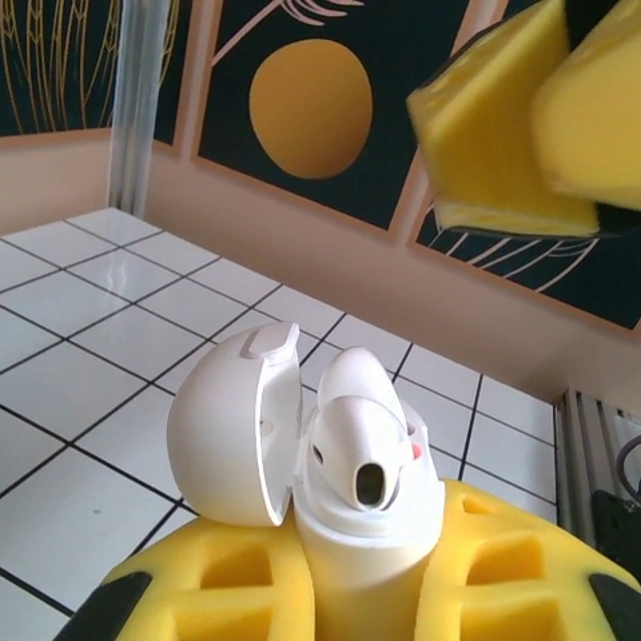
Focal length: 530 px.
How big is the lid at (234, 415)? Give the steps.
True span ≈ 2.7 cm
Opposite edges: (234, 337), (234, 524)
Span in the image = 524 - 337 = 187 px
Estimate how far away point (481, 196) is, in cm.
10.4
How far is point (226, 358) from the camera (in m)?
0.08
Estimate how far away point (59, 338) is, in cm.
51.0
